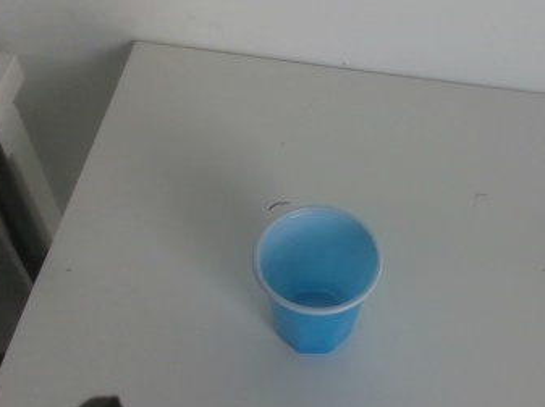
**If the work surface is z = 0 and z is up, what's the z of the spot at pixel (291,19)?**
Its height is 0.043 meters.

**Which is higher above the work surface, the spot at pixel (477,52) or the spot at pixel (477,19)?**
It's the spot at pixel (477,19).

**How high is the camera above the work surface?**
The camera is at 0.416 meters.

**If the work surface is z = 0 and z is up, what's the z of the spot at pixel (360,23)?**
Its height is 0.048 meters.

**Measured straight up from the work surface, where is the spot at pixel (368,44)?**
Its height is 0.030 meters.

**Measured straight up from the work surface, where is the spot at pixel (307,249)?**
It's 0.051 meters up.

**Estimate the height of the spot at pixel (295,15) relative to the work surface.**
It's 0.047 meters up.

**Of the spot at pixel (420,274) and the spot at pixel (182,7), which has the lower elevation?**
It's the spot at pixel (420,274).

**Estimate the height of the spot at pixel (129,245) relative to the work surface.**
It's 0.000 meters up.

